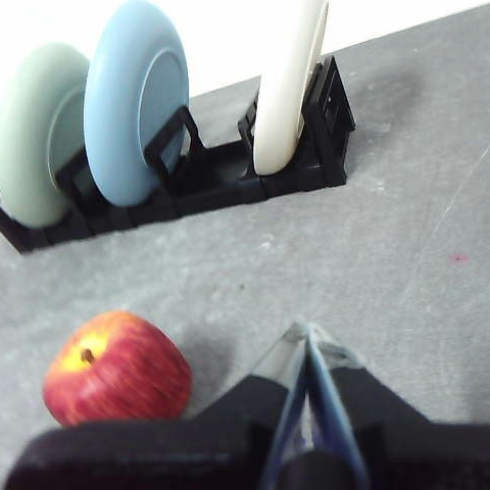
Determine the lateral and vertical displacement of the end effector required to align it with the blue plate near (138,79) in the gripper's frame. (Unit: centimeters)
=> left by 14.4 centimeters, up by 6.1 centimeters
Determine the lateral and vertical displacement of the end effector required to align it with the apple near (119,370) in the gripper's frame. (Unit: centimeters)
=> left by 9.6 centimeters, down by 7.3 centimeters
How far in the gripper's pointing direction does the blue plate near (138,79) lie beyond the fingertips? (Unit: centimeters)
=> 30.5 centimeters
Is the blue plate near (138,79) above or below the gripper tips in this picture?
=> above
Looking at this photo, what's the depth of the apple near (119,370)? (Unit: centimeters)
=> 23.6 centimeters
